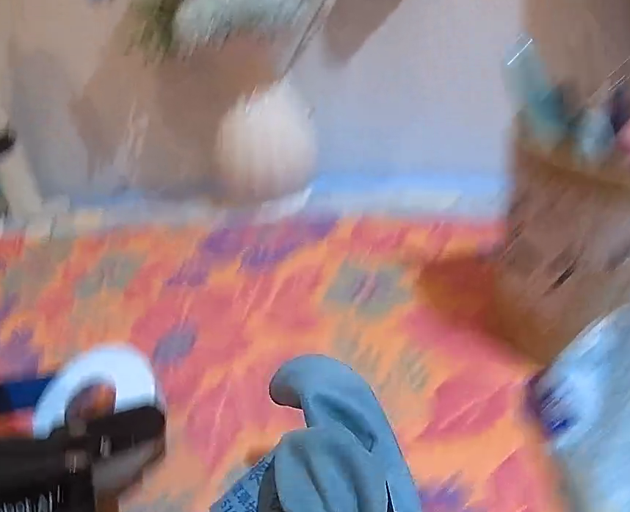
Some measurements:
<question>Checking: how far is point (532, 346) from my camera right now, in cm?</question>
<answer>21.2</answer>
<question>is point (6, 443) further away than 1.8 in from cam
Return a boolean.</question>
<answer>true</answer>
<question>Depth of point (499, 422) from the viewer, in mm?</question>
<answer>191</answer>
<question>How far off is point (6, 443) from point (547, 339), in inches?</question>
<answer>9.2</answer>
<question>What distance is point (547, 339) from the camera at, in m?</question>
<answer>0.202</answer>
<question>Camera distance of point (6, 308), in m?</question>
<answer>0.345</answer>
